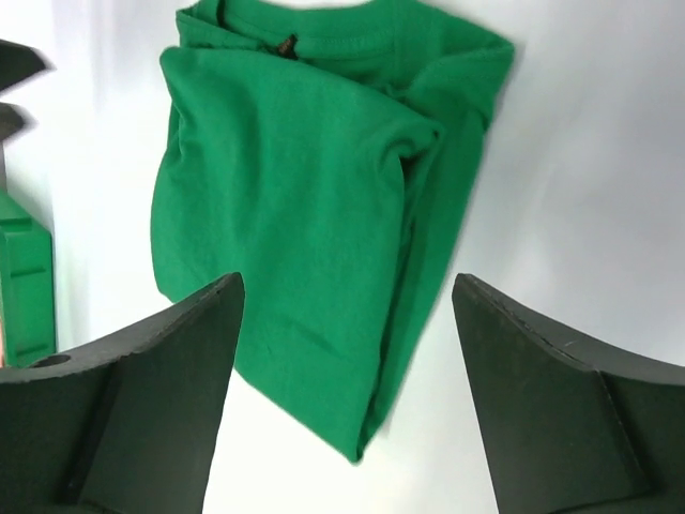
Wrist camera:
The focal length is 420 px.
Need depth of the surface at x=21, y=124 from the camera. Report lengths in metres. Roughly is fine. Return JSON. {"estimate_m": 0.22}
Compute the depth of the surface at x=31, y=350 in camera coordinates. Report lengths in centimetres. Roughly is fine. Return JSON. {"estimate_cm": 57}
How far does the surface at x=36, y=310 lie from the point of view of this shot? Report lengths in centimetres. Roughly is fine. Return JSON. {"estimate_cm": 56}
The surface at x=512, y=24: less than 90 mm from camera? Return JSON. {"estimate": false}
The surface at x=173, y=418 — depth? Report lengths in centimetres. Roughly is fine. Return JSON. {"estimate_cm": 9}
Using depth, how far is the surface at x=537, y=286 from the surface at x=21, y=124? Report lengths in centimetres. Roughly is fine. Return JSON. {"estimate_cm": 27}
